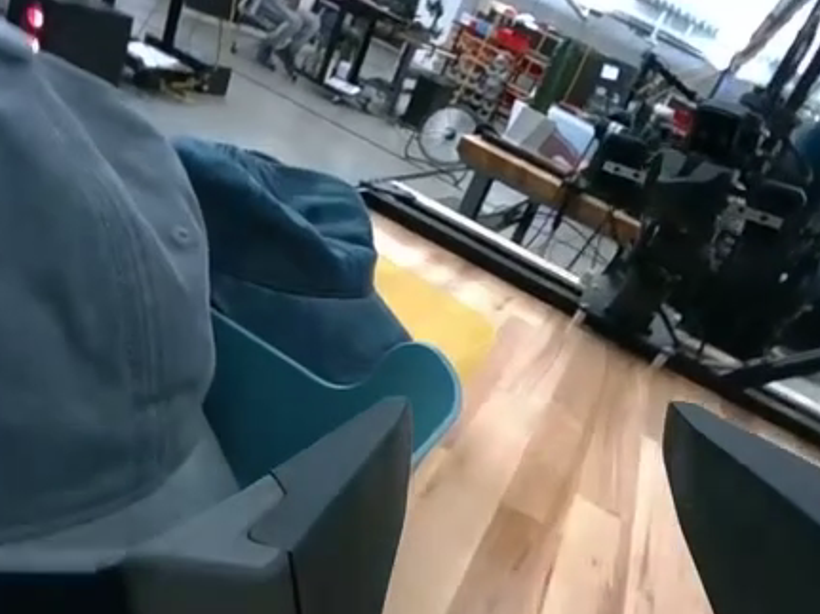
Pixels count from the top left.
Tell the distance of the fingers tips to the grey hat seen at x=16, y=282. Give it in cm. Digits only.
14.9
